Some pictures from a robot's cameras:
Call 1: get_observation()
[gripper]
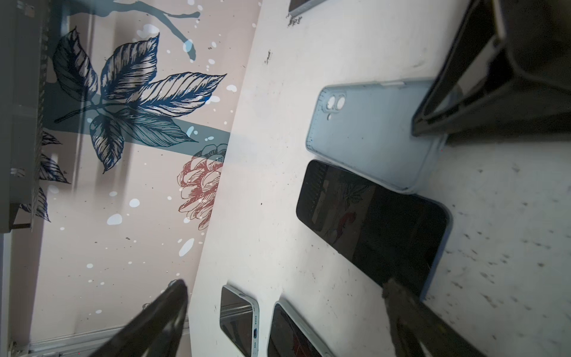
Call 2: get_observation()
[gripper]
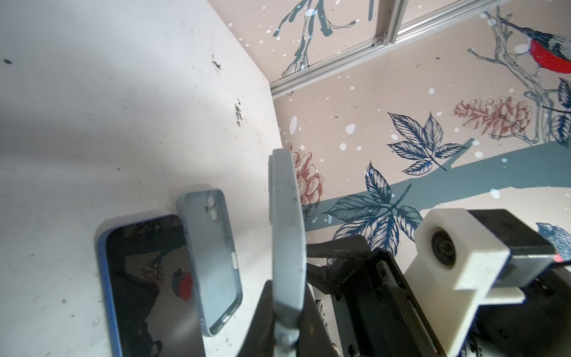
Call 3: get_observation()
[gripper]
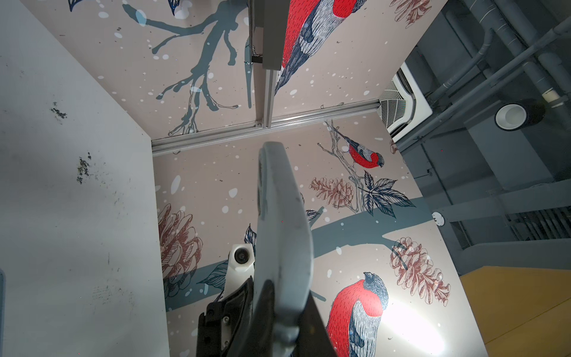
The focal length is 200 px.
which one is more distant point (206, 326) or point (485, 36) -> Point (485, 36) is the farther one.
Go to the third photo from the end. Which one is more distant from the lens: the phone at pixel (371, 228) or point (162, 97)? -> Point (162, 97), by depth.
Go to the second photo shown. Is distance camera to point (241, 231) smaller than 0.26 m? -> No.
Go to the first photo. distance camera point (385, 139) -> I'd estimate 0.176 m.
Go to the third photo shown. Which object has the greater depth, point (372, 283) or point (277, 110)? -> The farther one is point (277, 110).
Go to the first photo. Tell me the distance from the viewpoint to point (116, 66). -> Maybe 0.449 m.
